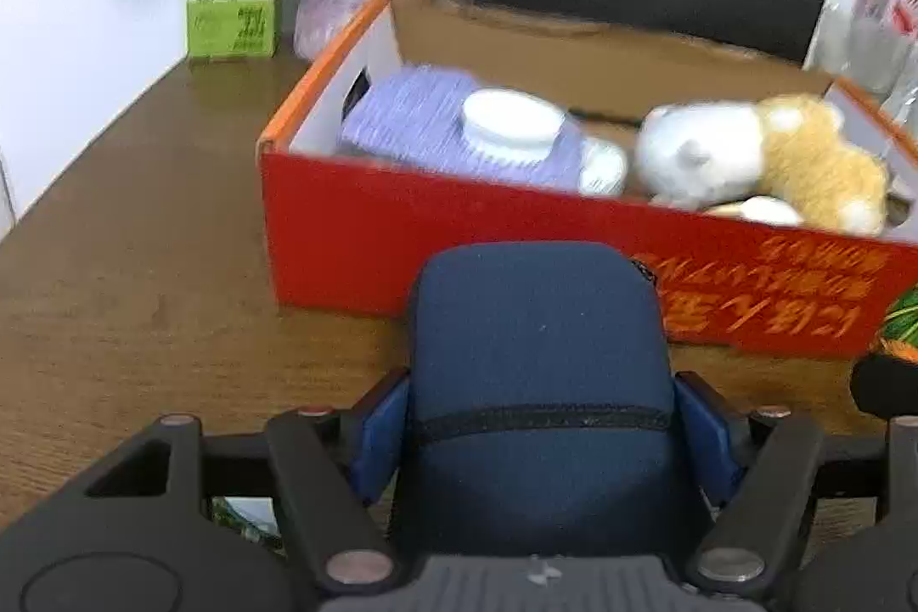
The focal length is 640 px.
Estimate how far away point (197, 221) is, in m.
0.27
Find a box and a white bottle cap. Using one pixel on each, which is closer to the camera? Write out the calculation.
Box: at (351, 229), depth ≈ 21.4 cm
White bottle cap: at (512, 126), depth ≈ 25.3 cm
Compare the depths: 21.4 < 25.3
Closer to the camera: box
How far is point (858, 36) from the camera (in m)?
0.50
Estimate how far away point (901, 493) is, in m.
0.07
